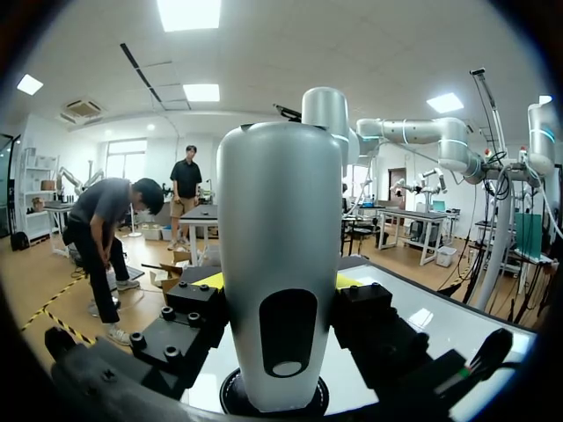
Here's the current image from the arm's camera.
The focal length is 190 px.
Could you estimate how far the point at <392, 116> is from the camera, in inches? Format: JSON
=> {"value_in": 116.1}
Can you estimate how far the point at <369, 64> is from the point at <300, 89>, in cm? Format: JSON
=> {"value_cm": 122.4}
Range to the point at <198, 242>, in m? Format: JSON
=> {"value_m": 3.095}
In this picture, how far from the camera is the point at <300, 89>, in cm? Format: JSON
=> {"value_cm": 252.2}
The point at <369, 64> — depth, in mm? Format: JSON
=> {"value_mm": 1585}
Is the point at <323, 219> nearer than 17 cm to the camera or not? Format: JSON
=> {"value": true}
